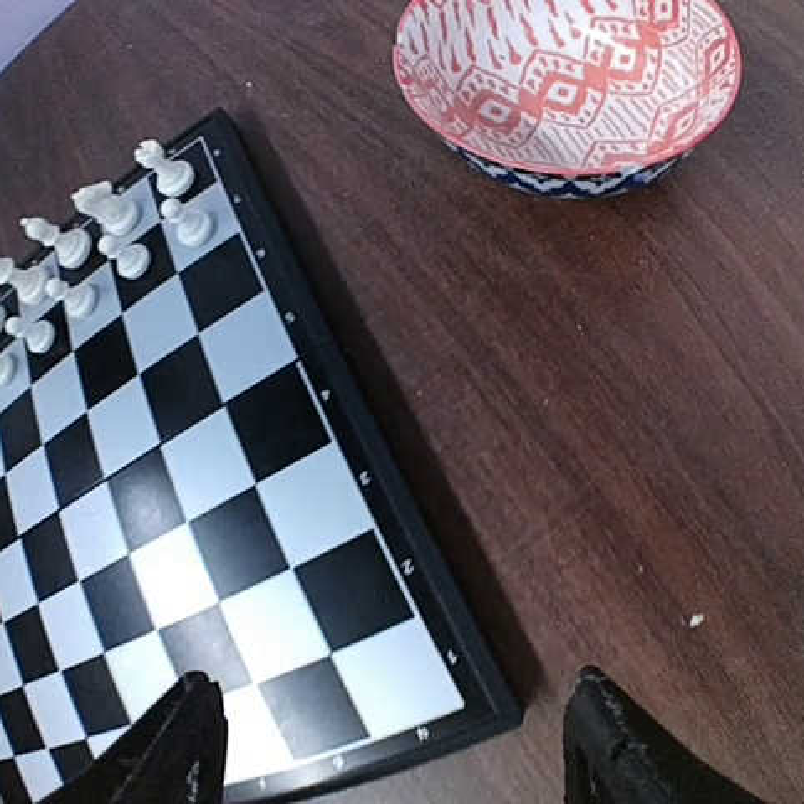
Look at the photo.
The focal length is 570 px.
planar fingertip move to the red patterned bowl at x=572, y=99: 7.4 centimetres right, 11.7 centimetres up.
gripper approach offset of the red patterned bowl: 16.7 centimetres.
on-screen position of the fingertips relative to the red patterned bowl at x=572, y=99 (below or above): Below.
